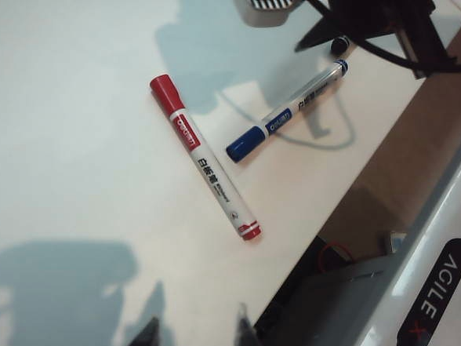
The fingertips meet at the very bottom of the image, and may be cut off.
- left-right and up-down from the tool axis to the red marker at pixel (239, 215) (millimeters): right by 12, down by 67
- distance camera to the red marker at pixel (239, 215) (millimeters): 266
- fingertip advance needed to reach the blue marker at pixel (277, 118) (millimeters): 220
